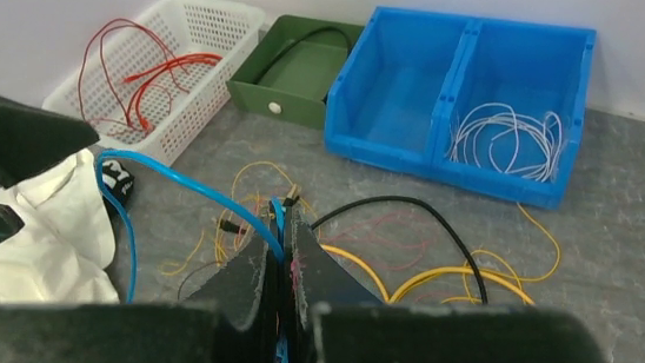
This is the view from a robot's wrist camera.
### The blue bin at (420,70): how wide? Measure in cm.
about 30.1 cm

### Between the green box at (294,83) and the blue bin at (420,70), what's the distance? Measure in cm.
about 21.5 cm

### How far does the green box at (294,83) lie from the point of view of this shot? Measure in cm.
about 81.4 cm

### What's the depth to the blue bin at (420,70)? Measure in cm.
about 76.3 cm

